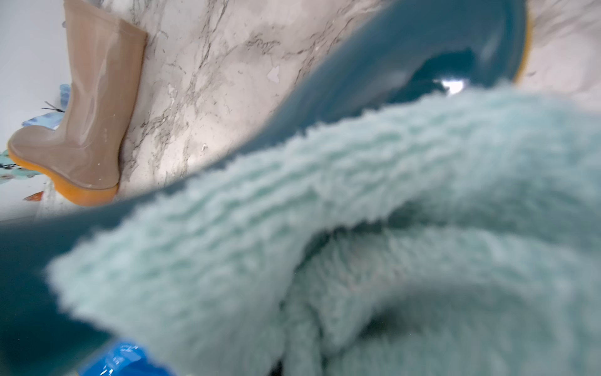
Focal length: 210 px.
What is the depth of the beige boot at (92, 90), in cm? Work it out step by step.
Physical size ≈ 26.1 cm
Edge pixels: (55, 185), (121, 19)
Size in pixels = √((121 − 55)² + (185 − 19)²) = 179 px
Distance = focal length × physical size ÷ size in pixels = 210 × 26.1 ÷ 179 = 30.6 cm
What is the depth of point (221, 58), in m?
0.233
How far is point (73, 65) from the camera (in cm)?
33.8
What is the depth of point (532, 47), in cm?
12.6
